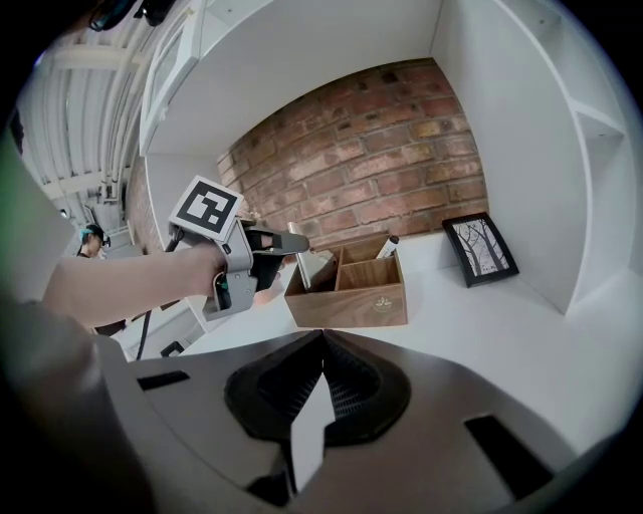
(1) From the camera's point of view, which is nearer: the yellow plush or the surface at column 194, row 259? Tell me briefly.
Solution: I can't see the yellow plush here.
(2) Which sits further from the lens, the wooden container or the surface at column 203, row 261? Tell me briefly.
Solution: The wooden container, it's more distant.
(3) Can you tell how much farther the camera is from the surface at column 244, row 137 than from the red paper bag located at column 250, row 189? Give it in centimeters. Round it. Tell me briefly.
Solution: There isn't a red paper bag in this view.
